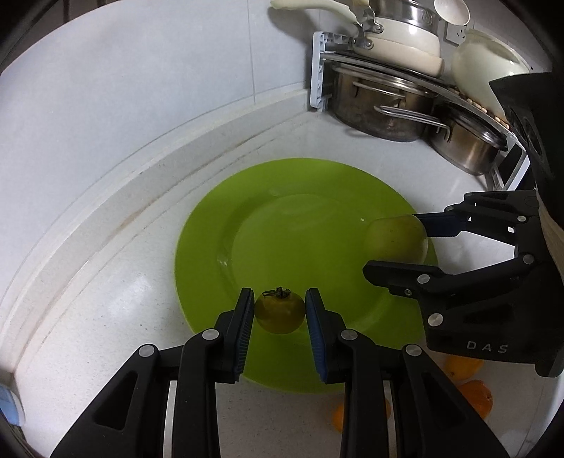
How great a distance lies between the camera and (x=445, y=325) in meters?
0.061

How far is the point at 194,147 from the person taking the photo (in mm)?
235

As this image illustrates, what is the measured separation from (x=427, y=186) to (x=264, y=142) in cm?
24.0

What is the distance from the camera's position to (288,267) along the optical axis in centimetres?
16.8

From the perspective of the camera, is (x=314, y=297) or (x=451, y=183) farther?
(x=451, y=183)

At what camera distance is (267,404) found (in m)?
0.112

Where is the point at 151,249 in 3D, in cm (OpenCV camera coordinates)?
(-12.7, 1.1, 18.7)

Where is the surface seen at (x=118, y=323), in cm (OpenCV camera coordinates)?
(-14.2, 7.4, 14.0)

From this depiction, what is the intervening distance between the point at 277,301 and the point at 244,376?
0.052 m

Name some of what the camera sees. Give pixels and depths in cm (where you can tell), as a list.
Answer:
- green apple (397, 237): 12.2 cm
- green plate (268, 218): 19.8 cm
- small tomato (279, 313): 10.8 cm
- cream pan (401, 42)
- corner rack (319, 70): 28.8 cm

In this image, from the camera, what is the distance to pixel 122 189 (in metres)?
0.183

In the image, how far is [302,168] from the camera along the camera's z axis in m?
0.224

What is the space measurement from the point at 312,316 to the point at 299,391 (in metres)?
0.055

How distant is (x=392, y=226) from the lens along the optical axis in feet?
0.418

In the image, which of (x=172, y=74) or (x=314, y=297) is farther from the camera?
(x=172, y=74)

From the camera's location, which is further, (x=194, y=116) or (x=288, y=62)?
(x=288, y=62)

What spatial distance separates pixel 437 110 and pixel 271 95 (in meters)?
0.305

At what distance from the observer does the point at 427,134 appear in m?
0.319
